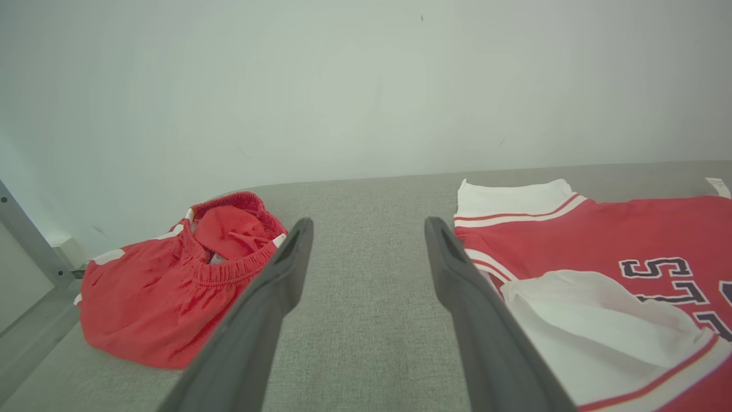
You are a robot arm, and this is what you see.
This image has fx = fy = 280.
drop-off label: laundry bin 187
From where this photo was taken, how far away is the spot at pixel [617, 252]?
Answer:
10.2 in
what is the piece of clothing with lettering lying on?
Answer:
it's lying on the grey surface, to the right of the gripper fingers.
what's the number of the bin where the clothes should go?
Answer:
the clothes should go in laundry bin 187.
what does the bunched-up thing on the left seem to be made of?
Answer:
it seems to be made of soft fabric.
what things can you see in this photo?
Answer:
there's a bunched-up red garment with an elastic waistband, a red and white garment with dark lettering, and two grey gripper fingers, with a grey surface and a pale wall behind.
